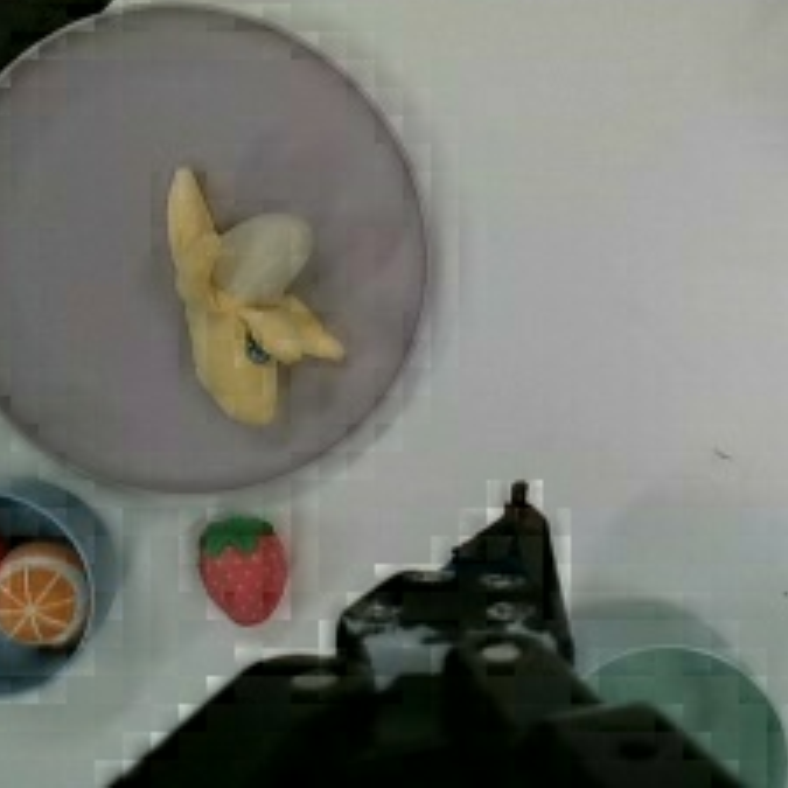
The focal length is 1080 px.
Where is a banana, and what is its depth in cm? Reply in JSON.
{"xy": [239, 320], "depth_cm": 50.3}
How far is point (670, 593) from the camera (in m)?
0.53
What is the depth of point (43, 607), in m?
0.49
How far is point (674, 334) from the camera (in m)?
0.53
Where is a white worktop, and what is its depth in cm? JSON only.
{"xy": [709, 264], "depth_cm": 53.6}
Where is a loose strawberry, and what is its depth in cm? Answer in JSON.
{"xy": [246, 569], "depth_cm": 51.0}
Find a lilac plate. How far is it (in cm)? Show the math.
Location: (47, 211)
Opposite edges: (182, 8), (182, 492)
Span in pixels = 492 - 8 = 484 px
True span ≈ 23.5 cm
Depth = focal length · true span / span in pixels = 1080 · 23.5 / 484 = 52.4 cm
